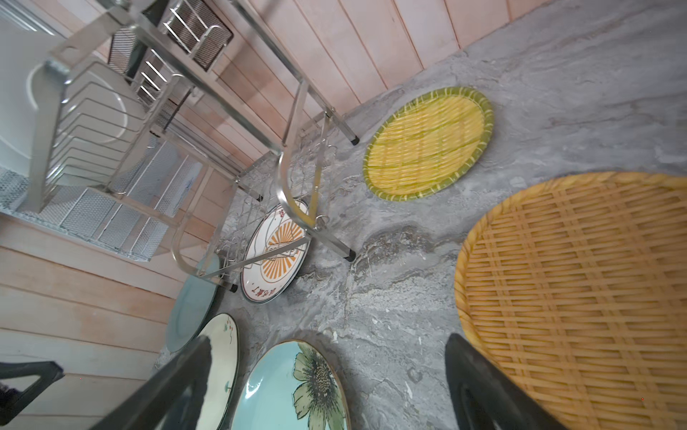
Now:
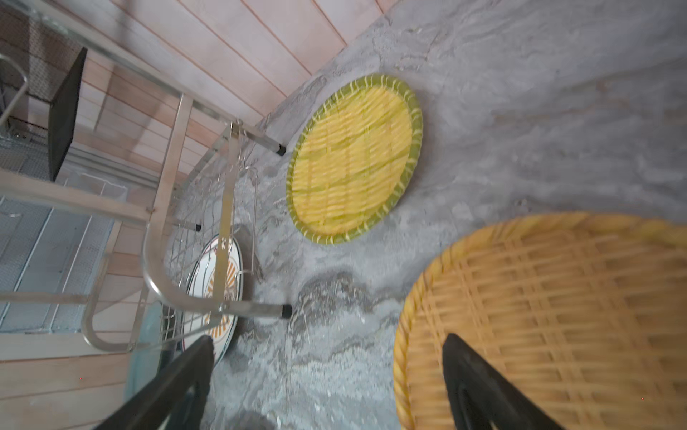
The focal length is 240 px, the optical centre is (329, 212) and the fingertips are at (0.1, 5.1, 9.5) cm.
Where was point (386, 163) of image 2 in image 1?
[457, 148]
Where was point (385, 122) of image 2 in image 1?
[459, 120]
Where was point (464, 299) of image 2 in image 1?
[517, 231]
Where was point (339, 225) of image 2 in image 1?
[411, 189]
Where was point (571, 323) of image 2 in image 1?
[597, 243]
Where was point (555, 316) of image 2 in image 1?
[586, 240]
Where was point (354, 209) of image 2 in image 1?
[426, 179]
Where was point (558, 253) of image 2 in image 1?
[592, 199]
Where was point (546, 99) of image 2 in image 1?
[593, 111]
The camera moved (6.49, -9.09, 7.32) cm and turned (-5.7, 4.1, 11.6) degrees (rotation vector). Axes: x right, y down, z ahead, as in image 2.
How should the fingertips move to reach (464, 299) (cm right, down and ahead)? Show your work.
Match in image 1: (517, 231)
Lens distortion: small
With the camera's turn undone = (517, 231) rotated by (5.7, -4.1, -11.6) degrees = (489, 172)
Shift in y = 172 - 299 = -127 px
Pixels from centre = 172 - 212 = -40 px
Depth = (focal length * move down - pixels from centre * move ahead) / shift = (240 * (-9.09) - (-40) * 7.32) / (-127) = (-2181.6 - (-292.8)) / (-127) = -1888.8 / (-127) = 14.9 cm
Right of the camera ≈ 8.4 cm
Down from the camera ≈ 5.1 cm
Offset = (right, down, depth) - fingertips = (8.4, 5.1, 14.9) - (0.1, 5.1, 9.5) = (8.3, 0.0, 5.4) cm
Between the fingers? no
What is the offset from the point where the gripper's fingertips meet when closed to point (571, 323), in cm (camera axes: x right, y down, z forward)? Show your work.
Match in image 1: (597, 243)
Lens distortion: small
With the camera's turn undone = (597, 243) rotated by (5.7, -4.1, -11.6) degrees = (560, 169)
Shift in y = 169 - 323 = -154 px
Pixels from centre = 169 - 212 = -43 px
Depth = (focal length * move down - pixels from centre * move ahead) / shift = (240 * (-9.09) - (-43) * 7.32) / (-154) = (-2181.6 - (-314.76)) / (-154) = -1866.84 / (-154) = 12.1 cm
Right of the camera ≈ 12.2 cm
Down from the camera ≈ 5.2 cm
Offset = (right, down, depth) - fingertips = (12.2, 5.2, 12.1) - (0.1, 5.1, 9.5) = (12.1, 0.1, 2.6) cm
Between the fingers? no
